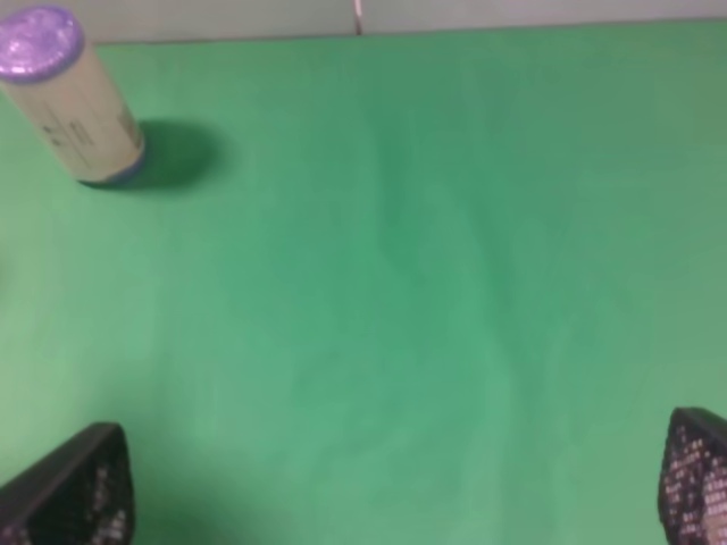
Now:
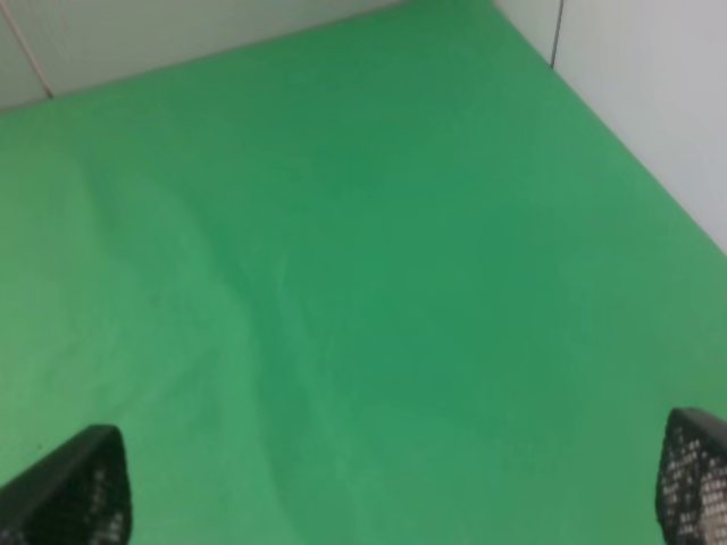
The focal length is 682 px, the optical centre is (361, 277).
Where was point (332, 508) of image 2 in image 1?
out of view
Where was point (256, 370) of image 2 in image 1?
[519, 459]
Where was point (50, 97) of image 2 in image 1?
[359, 32]
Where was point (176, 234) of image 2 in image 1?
[463, 252]
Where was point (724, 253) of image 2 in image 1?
out of view
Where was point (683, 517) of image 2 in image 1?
on the gripper
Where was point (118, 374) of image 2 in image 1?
[378, 404]
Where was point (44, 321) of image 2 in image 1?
[317, 313]
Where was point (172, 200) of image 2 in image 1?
[465, 206]
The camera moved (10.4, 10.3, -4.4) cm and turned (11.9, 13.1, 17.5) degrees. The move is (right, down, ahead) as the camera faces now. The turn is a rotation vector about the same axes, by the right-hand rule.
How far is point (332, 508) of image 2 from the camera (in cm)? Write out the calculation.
Same point in image 1: out of view, so can't triangulate
Depth ~ 35.4 cm
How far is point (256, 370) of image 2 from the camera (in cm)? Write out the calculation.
Same point in image 1: (519, 459)
Lens distortion: small
With the camera's turn undone = (519, 459) rotated by (-11.9, -13.1, -17.5) degrees = (439, 574)
Disparity in y = 574 - 370 = 204 px
Pixels from centre = 574 - 277 = 297 px
Depth = (focal length * move down - pixels from centre * move ahead) / disparity = (682 * 10.3 - 297 * (-4.4)) / 204 = (7024.6 - (-1306.8)) / 204 = 8331.4 / 204 = 40.8 cm
